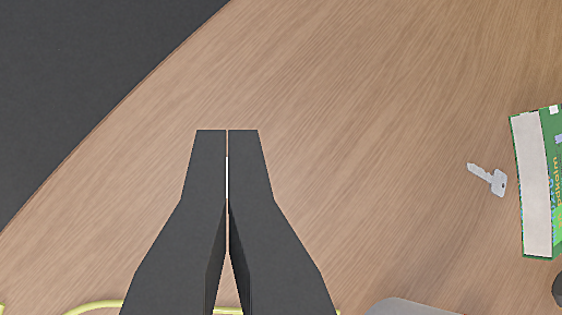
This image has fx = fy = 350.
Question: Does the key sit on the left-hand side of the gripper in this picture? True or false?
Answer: false

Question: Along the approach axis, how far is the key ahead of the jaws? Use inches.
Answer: 2.7

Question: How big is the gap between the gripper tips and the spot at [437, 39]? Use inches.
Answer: 8.2

